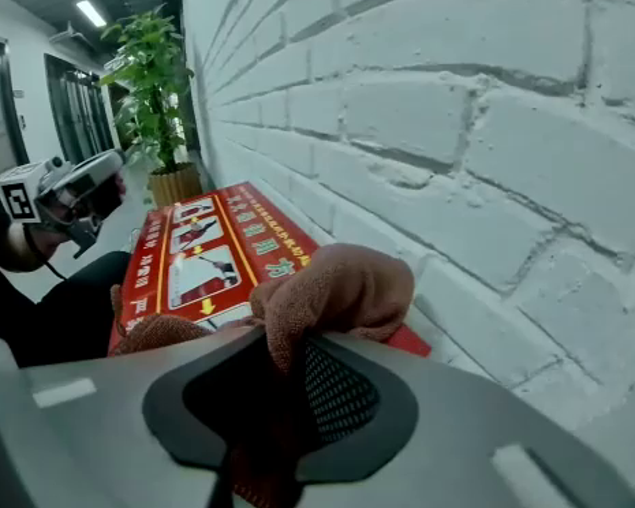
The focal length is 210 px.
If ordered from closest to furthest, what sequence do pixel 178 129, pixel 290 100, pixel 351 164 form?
1. pixel 351 164
2. pixel 290 100
3. pixel 178 129

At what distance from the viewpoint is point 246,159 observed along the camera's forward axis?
51.7 cm

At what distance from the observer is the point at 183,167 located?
116.5 centimetres

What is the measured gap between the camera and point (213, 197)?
30.0 cm

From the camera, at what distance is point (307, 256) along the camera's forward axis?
178mm

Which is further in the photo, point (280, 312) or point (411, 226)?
point (411, 226)

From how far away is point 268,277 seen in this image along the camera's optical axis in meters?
0.16

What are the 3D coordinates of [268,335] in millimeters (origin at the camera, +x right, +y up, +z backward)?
(-24, -41, -97)

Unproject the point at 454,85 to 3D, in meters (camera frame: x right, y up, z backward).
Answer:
(0.089, 0.101, -0.094)

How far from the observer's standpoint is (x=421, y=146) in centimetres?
13.3

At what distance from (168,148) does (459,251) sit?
1524 mm

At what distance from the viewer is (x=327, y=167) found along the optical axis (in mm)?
236

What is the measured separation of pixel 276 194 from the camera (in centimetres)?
40.3

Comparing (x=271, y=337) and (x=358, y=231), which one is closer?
(x=271, y=337)

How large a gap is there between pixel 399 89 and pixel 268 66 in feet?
0.88

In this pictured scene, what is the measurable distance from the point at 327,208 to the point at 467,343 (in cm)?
21.1

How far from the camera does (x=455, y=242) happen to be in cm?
13.9

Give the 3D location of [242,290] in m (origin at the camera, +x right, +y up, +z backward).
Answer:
(-0.058, -0.029, -0.153)

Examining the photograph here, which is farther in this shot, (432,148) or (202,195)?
(202,195)

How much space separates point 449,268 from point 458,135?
9.5cm

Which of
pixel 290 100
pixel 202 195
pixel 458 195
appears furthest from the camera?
pixel 202 195

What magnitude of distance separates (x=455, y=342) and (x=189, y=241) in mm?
284

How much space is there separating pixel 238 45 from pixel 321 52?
0.35 metres
